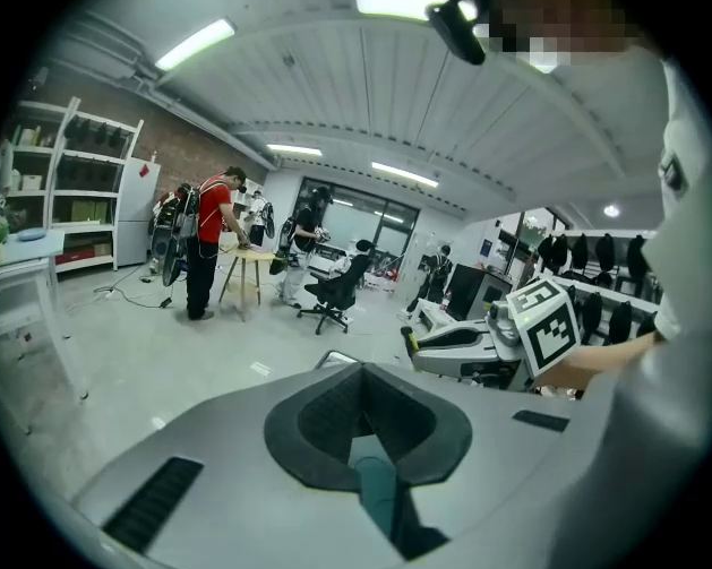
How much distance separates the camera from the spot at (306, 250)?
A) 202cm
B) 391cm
A
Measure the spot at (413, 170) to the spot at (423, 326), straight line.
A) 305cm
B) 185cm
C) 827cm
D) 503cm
A
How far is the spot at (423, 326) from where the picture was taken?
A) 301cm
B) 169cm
A
